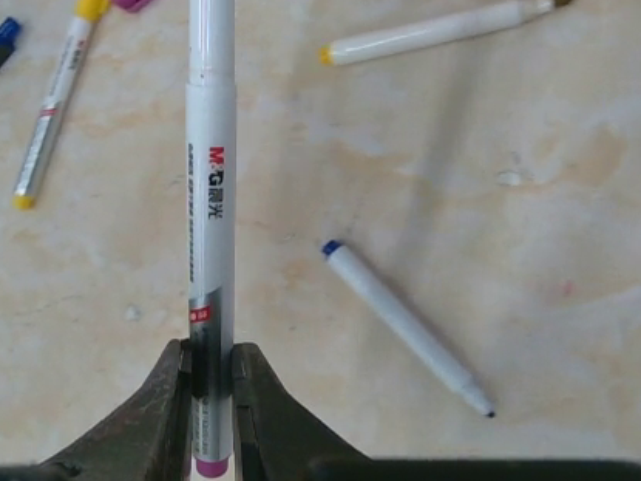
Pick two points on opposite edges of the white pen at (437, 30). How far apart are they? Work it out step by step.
Real size ~ 8.7 cm
Edges: (320, 57), (572, 0)
Size in pixels = sqrt((572 - 320)**2 + (57 - 0)**2) = 258 px
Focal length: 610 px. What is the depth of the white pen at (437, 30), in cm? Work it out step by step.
Distance from the camera = focal length * real size / size in pixels = 610 * 8.7 / 258 = 20.6 cm
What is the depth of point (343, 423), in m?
0.236
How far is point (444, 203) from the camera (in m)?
0.220
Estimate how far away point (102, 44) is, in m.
0.298
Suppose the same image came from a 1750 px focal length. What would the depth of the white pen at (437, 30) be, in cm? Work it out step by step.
Distance from the camera = focal length * real size / size in pixels = 1750 * 8.7 / 258 = 59.0 cm
